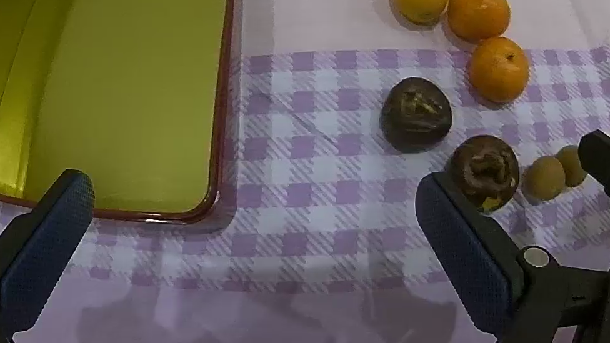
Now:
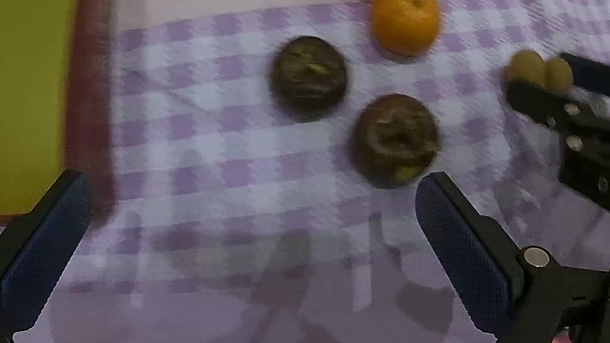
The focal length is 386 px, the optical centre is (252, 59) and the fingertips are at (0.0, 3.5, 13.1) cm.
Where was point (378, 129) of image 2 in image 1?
[472, 164]
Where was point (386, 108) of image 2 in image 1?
[479, 146]
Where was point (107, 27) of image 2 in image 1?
[238, 50]
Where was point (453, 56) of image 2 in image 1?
[533, 106]
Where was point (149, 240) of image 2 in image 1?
[261, 245]
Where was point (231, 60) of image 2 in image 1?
[349, 93]
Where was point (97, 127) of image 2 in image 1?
[229, 141]
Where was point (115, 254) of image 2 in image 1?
[227, 256]
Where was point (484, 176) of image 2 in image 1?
[549, 214]
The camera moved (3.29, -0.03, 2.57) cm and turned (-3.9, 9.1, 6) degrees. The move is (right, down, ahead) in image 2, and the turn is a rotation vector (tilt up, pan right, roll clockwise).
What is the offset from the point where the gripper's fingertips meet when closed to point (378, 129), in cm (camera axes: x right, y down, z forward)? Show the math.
Same point in image 1: (472, 164)
Lens distortion: too large to triangulate
Estimated depth ≈ 15.9 cm
Right of the camera ≈ 5.4 cm
Down from the camera ≈ 3.0 cm
From the fingertips = (right, down, depth) - fingertips = (5.4, 3.0, 15.9) - (0.0, 3.5, 13.1) = (5.4, -0.5, 2.8) cm
If I closed now, would that point be between the fingertips? no
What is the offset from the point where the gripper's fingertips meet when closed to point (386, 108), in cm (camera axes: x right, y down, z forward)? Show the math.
Same point in image 1: (479, 146)
Lens distortion: too large to triangulate
Estimated depth ≈ 16.3 cm
Right of the camera ≈ 5.9 cm
Down from the camera ≈ 2.2 cm
From the fingertips = (right, down, depth) - fingertips = (5.9, 2.2, 16.3) - (0.0, 3.5, 13.1) = (5.9, -1.3, 3.2) cm
If I closed now, would that point be between the fingertips? no
